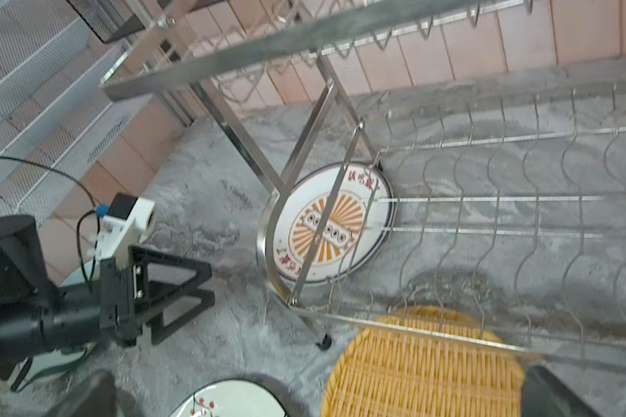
Operator: How far is the white sunburst plate at (352,240) in front of your fingers, counting only the gripper's forward direction?
(A) 66.3 cm
(B) 18.5 cm
(C) 125.5 cm
(D) 35.1 cm
Robot: D
Operator: Does reaching the white sunburst plate at (352,240) mean moving the hand left or right?
(A) right
(B) left
Robot: A
